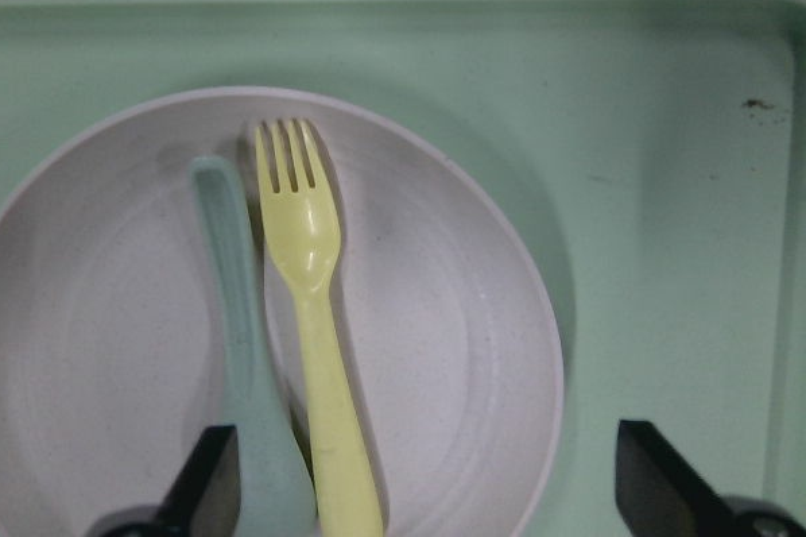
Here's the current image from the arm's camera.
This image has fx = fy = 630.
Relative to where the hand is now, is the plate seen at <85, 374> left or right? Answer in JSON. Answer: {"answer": "left"}
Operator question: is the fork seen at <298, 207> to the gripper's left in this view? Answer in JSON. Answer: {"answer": true}
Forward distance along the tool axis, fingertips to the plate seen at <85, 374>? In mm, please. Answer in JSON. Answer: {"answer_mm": 61}
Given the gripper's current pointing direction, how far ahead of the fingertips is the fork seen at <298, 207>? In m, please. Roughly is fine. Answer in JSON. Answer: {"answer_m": 0.06}
